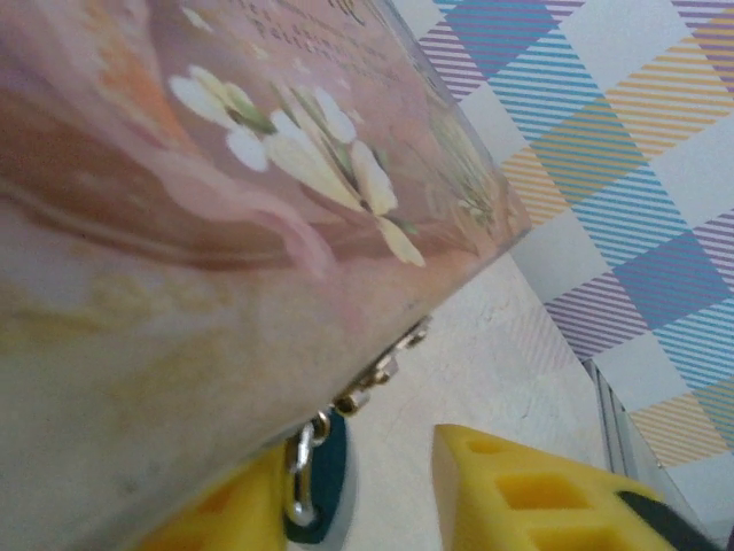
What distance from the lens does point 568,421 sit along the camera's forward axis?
36.2cm

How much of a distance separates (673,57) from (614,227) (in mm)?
177

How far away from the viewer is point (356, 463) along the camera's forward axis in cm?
15.6

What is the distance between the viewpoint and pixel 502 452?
0.07 metres

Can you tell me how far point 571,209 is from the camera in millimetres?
522

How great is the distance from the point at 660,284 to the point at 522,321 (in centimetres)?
22.5

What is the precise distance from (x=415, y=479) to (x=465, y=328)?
13.2 centimetres

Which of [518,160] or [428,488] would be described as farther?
[518,160]

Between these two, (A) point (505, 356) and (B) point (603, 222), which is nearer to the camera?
(A) point (505, 356)

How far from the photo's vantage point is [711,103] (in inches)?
17.54

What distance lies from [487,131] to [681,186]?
0.21m

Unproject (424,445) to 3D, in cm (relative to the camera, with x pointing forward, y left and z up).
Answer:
(19.3, -2.8, -7.3)

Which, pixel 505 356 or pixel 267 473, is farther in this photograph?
pixel 505 356

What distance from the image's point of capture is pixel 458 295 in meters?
0.31

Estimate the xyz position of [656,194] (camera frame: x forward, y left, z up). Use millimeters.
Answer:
(485, -322, 90)

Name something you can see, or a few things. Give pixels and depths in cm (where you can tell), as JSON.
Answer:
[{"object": "pink picture-printed tin box", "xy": [207, 231]}, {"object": "plaid wall", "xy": [641, 173], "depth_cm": 48.5}]

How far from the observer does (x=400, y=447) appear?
0.18m

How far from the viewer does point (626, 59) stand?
46.1 centimetres
